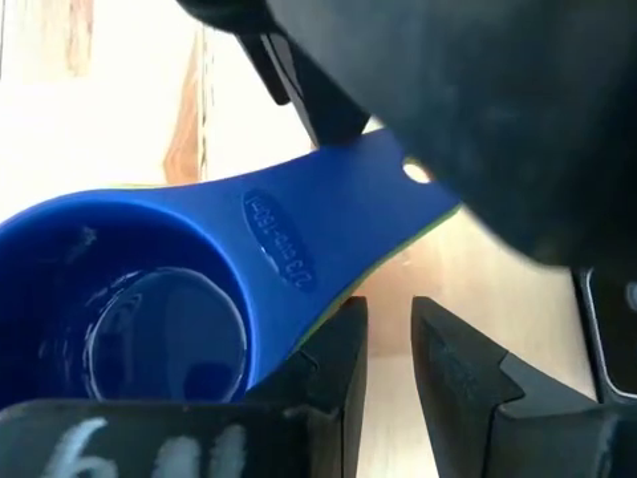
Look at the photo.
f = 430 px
What's the lateral misalignment of the dark blue cup seen at (141, 292) relative to the jaws (centimeters)? Return JSON. Positive means right. -> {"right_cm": -7.7}
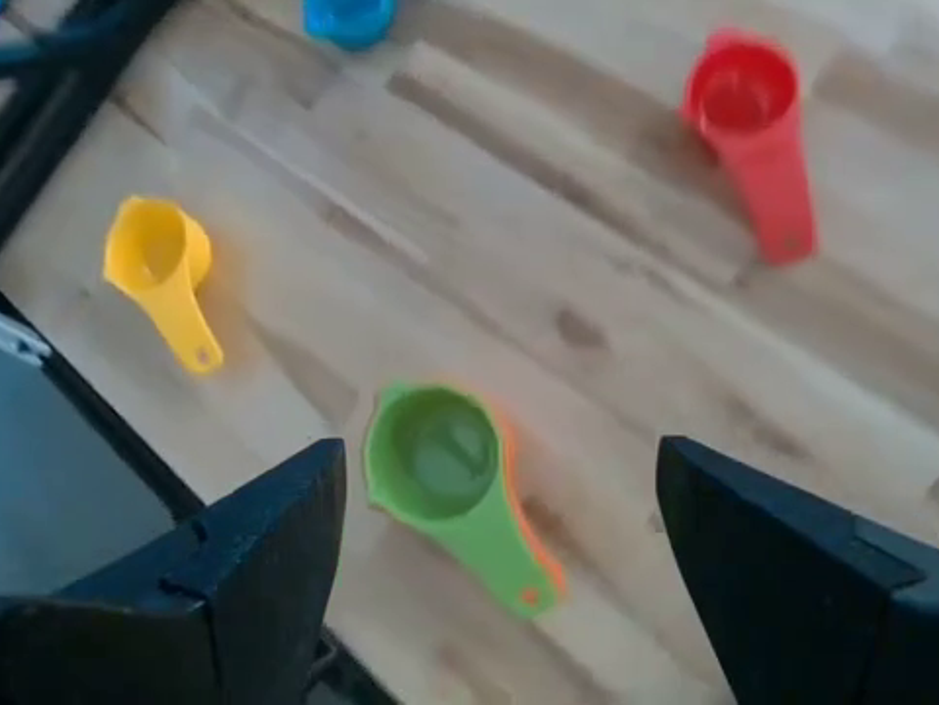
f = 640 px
What's the lateral misalignment of the green measuring cup seen at (439, 453) relative to the jaws (centimeters)? Return JSON. Positive means right. -> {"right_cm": -1.7}
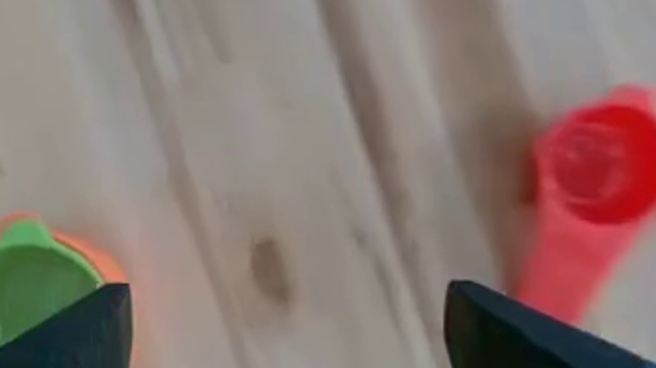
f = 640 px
What's the lateral misalignment of the green cup seen at (22, 276) relative to the jaws (centimeters)? Return JSON. Use signs: + is right. -> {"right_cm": -11.3}
